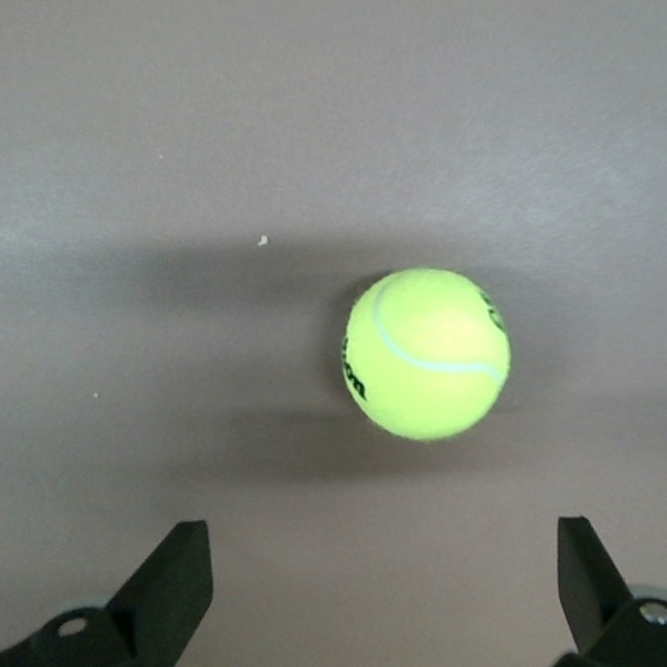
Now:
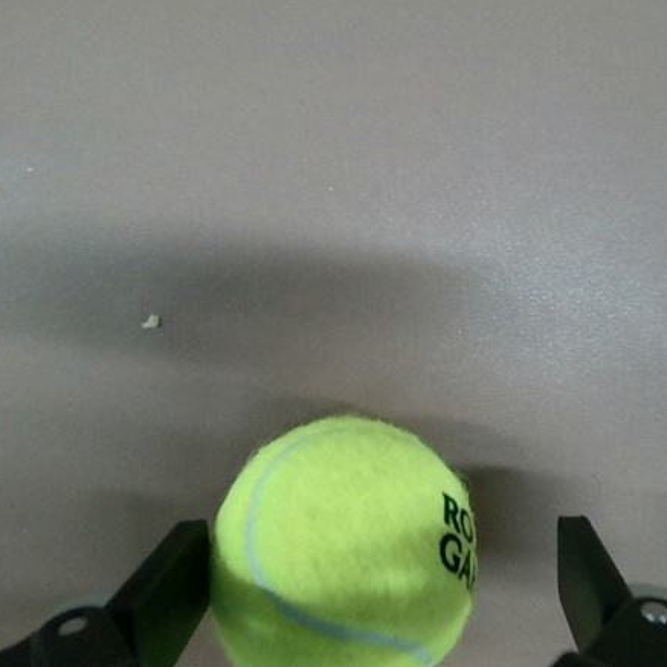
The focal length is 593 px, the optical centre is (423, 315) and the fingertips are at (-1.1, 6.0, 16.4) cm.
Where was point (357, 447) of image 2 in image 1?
[425, 280]
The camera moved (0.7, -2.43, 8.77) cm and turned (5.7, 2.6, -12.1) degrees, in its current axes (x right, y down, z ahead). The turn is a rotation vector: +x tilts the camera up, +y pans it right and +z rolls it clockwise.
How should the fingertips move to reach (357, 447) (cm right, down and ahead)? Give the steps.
Same point in image 1: (425, 280)
Lens distortion: small
Corrected for the turn = (425, 280) rotated by (-5.7, -2.6, 12.1) degrees = (399, 337)
Parallax in y = 337 − 447 = -110 px
Pixels from centre = 337 − 315 = 22 px
Depth = (focal length × move down − pixels from centre × move ahead) ÷ parallax = (593 × (-2.43) − 22 × 8.77) ÷ (-110) = (-1440.99 − 192.94) ÷ (-110) = -1633.93 ÷ (-110) = 14.9 cm
Right of the camera = (x − centre x) × depth ÷ focal length = (357 − 423) × 14.9 ÷ 593 = -1.7 cm
Down from the camera = (y − centre y) × depth ÷ focal length = (447 − 315) × 14.9 ÷ 593 = 3.3 cm
From the fingertips = (right, down, depth) − fingertips = (-1.7, 3.3, 14.9) − (-1.1, 6.0, 16.4) = (-0.6, -2.7, -1.5) cm
Between the fingers? no
